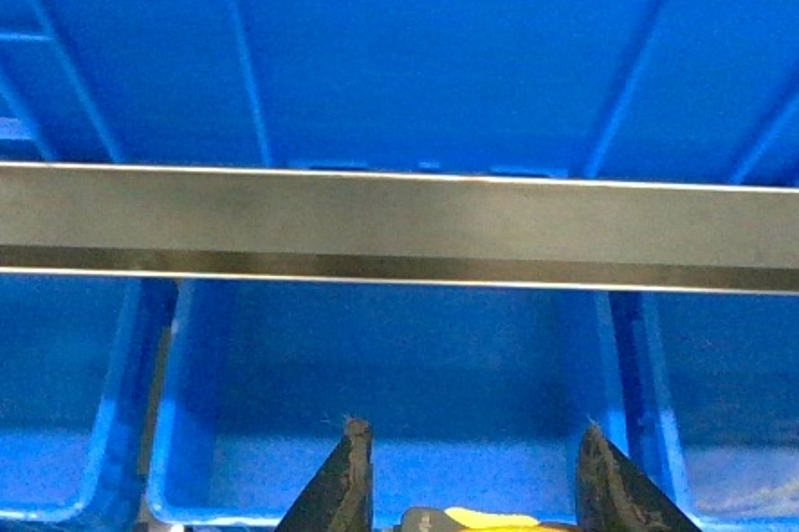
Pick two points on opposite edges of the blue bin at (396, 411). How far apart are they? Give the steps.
True span: about 42.1 cm
Edge pixels: (161, 411), (623, 411)
Apparent span = 623 - 161 = 462 px
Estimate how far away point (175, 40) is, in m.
0.24
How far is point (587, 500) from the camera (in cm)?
9.2
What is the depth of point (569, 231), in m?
0.32
